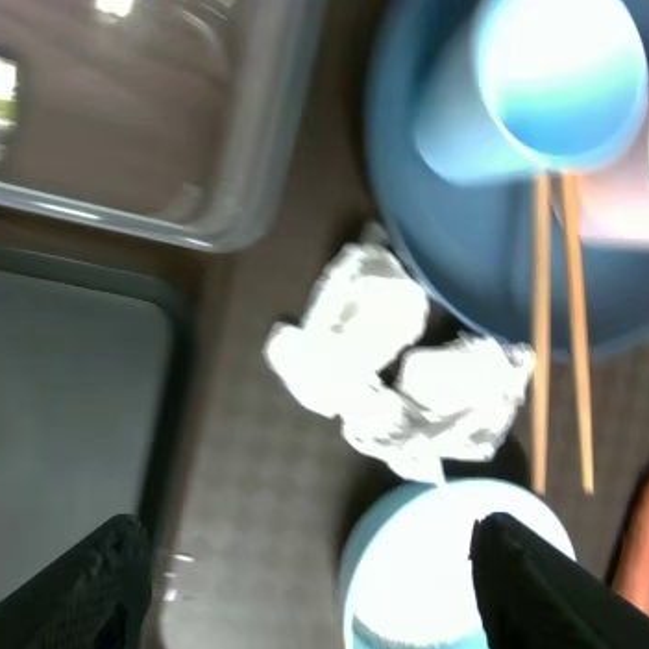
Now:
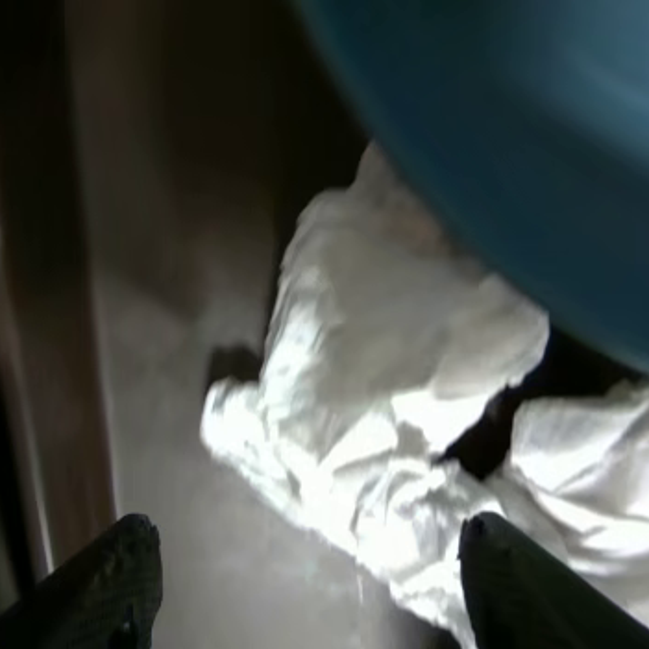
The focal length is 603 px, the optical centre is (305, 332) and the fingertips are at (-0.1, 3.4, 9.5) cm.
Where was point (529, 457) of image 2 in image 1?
[410, 376]
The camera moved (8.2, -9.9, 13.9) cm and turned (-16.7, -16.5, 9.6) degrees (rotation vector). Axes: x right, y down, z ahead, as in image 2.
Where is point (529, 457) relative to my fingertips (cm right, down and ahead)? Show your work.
In image 1: (410, 376)
Lens distortion: small
Without the rotation = (410, 376) rotated by (16.7, 16.5, -9.6) degrees = (601, 156)
Parallax in y = 156 - 457 = -301 px
Pixels from centre = 156 - 332 = -176 px
Depth = (focal length · move down - pixels from centre · move ahead) / parallax = (603 · (-9.9) - (-176) · 13.9) / (-301) = (-5969.7 - (-2446.4)) / (-301) = -3523.3 / (-301) = 11.7 cm
Right of the camera = (x - centre x) · depth / focal length = (529 - 305) · 11.7 / 603 = 4.3 cm
Down from the camera = (y - centre y) · depth / focal length = (457 - 332) · 11.7 / 603 = 2.4 cm
Offset = (right, down, depth) - fingertips = (4.3, 2.4, 11.7) - (-0.1, 3.4, 9.5) = (4.4, -1.0, 2.2) cm
Between the fingers? no
